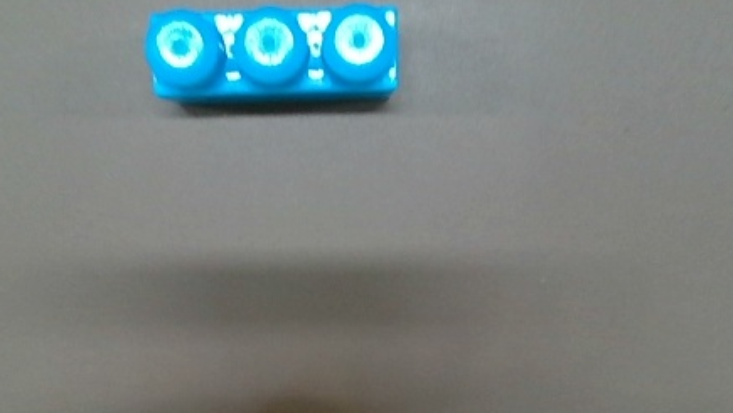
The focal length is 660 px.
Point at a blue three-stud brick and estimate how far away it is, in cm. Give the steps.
Pixel: (262, 54)
Edge pixels: (147, 56), (396, 50)
Size in pixels = √((396 - 147)² + (56 - 50)²) = 249 px
True size ≈ 9.0 cm
Depth = focal length · true size / size in pixels = 660 · 9.0 / 249 = 23.9 cm
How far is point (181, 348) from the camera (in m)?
0.30
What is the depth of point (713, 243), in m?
0.29
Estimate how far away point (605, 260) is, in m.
0.29
